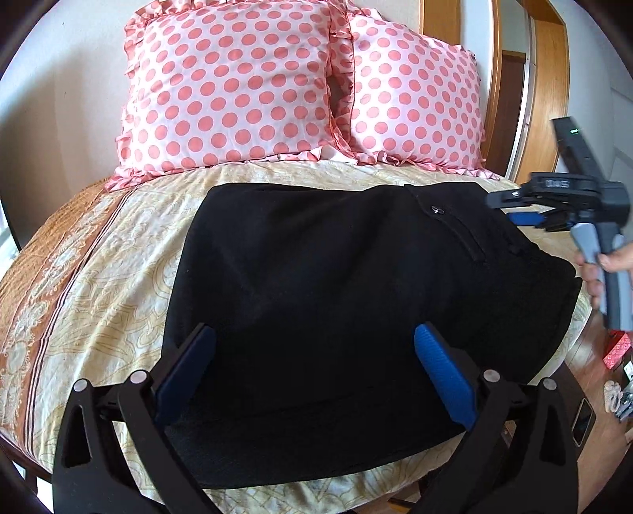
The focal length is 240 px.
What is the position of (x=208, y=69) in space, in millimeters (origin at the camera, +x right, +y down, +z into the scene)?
(-199, -351, 316)

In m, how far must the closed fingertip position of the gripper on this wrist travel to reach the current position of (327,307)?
0.012

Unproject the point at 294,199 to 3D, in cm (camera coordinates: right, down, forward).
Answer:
(-1.8, -5.2, 20.9)

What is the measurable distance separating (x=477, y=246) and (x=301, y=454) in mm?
202

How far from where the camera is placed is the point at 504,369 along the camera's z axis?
0.104 m

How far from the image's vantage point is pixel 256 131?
0.388 meters

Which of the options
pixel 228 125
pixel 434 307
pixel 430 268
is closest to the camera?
pixel 434 307

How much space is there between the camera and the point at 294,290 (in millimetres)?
142

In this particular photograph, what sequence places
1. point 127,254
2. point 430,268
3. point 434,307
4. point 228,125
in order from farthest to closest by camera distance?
point 228,125
point 127,254
point 430,268
point 434,307

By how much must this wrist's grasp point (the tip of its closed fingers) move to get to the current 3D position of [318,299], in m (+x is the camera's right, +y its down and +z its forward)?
(0.002, -0.011, 0.009)

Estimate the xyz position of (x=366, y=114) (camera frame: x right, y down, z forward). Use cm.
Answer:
(11.0, -31.1, 44.9)

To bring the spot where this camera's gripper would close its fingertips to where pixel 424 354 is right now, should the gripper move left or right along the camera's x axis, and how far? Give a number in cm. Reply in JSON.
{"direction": "right", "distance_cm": 5.3}

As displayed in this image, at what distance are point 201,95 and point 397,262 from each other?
1.422 ft

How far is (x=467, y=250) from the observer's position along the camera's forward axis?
17.7cm

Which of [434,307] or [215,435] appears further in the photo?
[434,307]

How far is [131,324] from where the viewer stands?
0.435ft

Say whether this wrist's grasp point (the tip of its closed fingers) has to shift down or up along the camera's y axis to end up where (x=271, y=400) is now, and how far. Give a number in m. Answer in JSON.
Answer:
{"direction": "down", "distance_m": 0.031}

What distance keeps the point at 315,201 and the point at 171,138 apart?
341 mm

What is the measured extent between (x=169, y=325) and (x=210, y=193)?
143 mm

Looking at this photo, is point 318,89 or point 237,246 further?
point 318,89

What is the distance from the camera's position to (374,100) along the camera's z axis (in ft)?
1.409

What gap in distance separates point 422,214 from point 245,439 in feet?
0.719

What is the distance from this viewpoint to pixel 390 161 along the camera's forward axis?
1.519ft

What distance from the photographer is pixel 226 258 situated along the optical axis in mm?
157

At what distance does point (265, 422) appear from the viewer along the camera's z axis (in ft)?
0.292

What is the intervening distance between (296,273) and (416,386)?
96 mm

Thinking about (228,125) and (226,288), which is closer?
(226,288)
